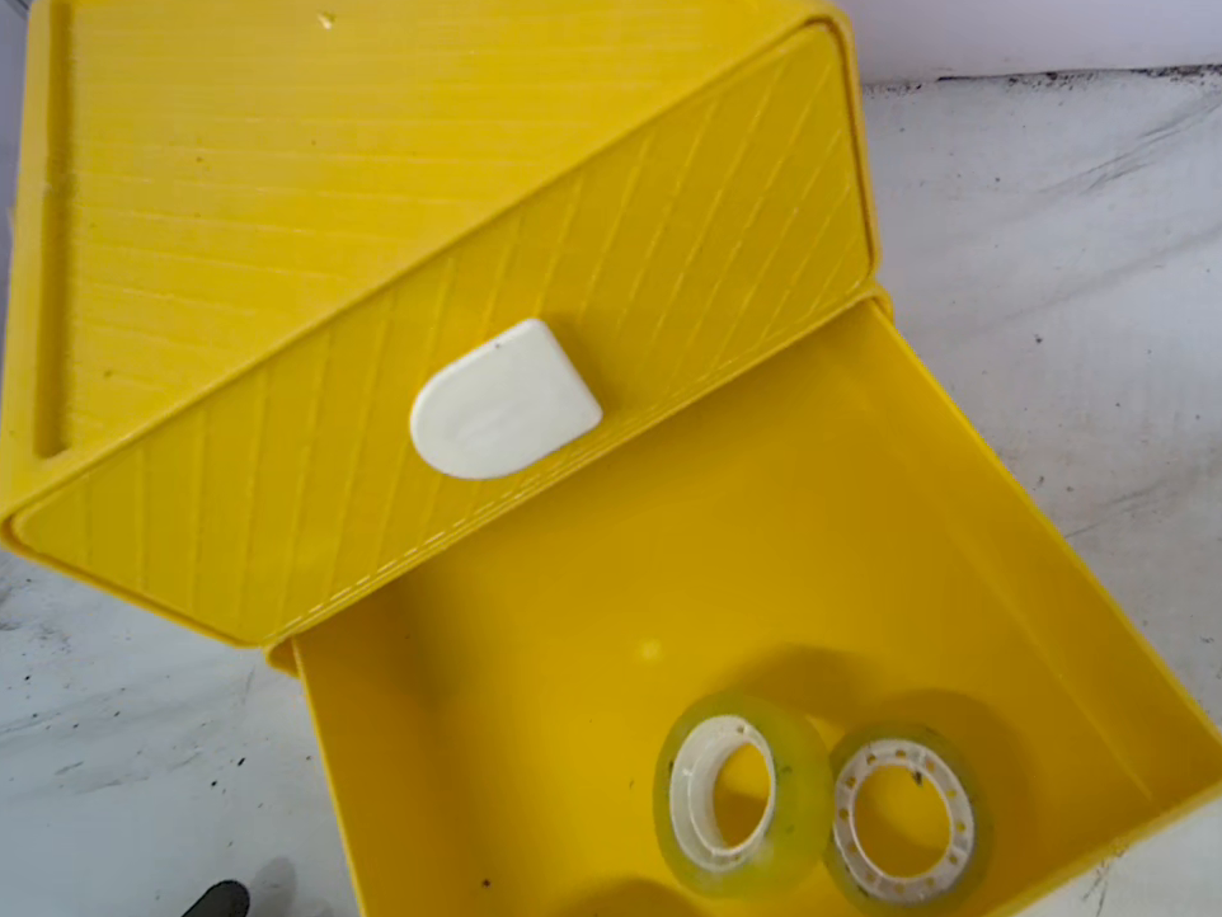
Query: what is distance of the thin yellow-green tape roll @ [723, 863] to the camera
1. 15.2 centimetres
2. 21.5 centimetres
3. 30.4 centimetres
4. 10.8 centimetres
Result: 2. 21.5 centimetres
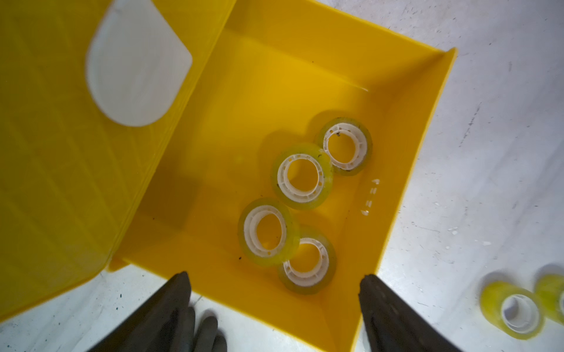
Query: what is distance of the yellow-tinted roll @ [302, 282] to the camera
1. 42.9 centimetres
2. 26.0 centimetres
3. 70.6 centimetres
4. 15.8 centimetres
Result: 4. 15.8 centimetres
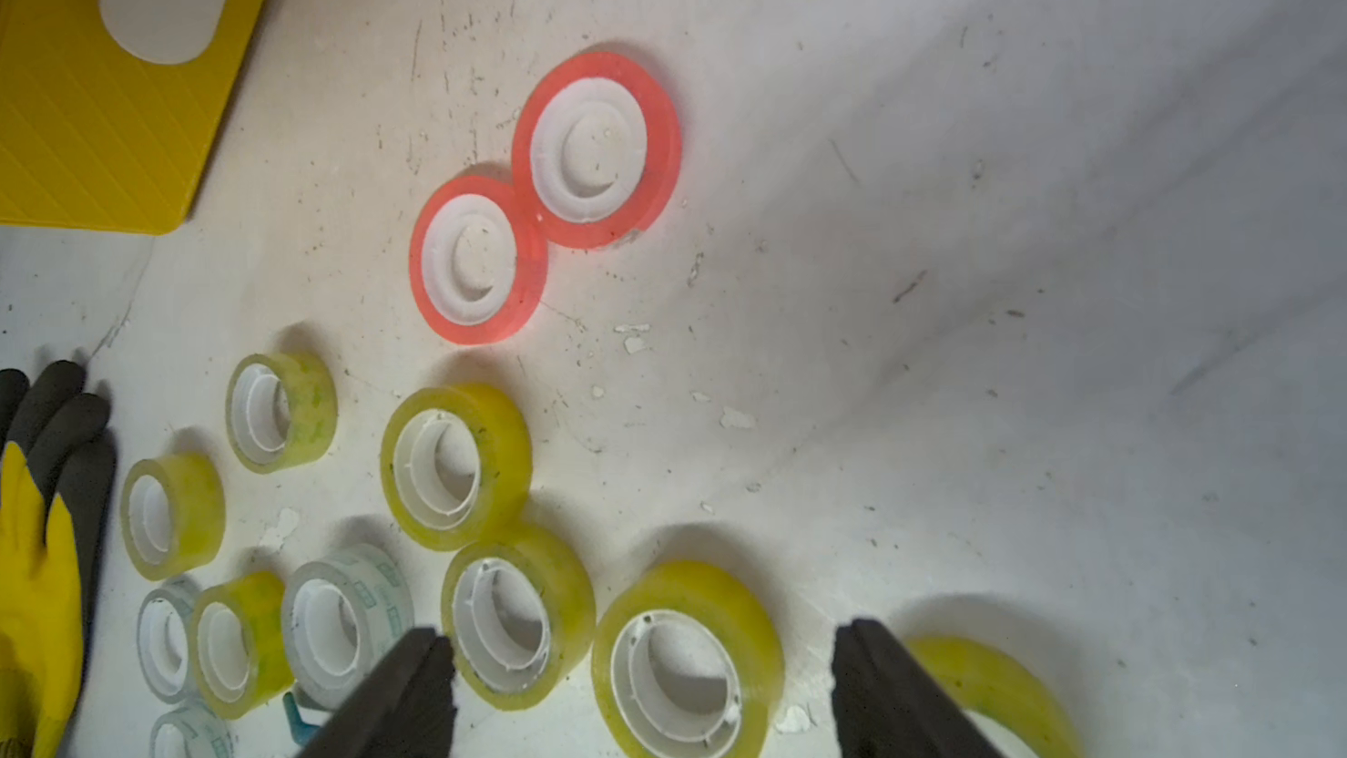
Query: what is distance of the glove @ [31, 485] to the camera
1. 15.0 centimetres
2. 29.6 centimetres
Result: 2. 29.6 centimetres
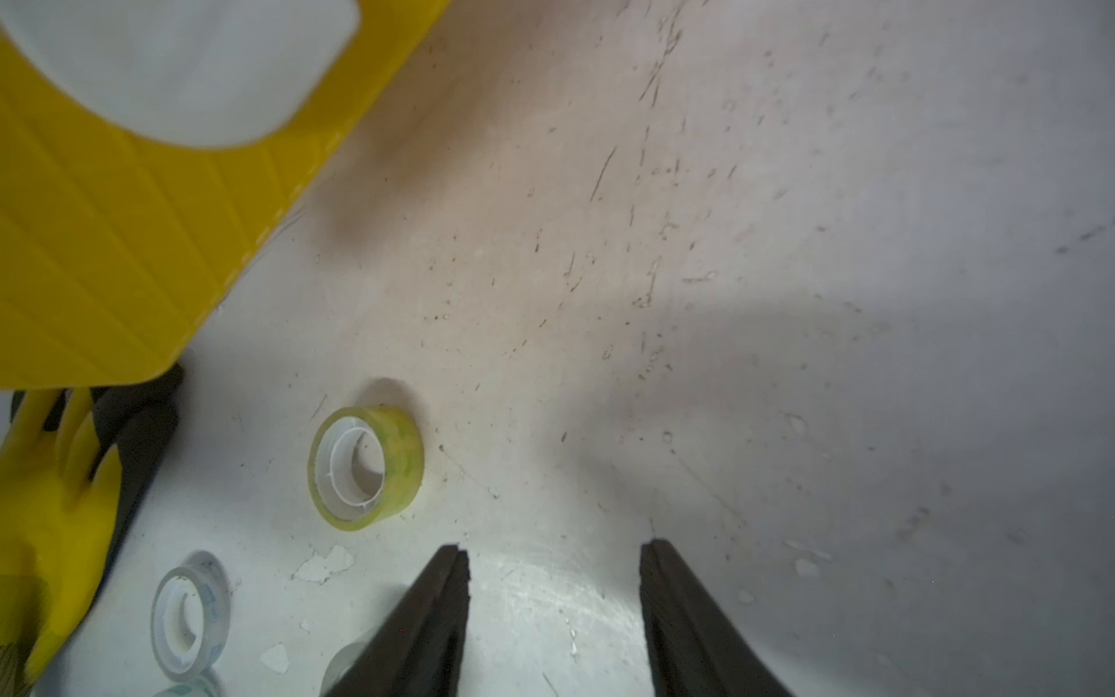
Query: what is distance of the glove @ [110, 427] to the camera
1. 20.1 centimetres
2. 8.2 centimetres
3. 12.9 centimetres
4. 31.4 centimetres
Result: 1. 20.1 centimetres
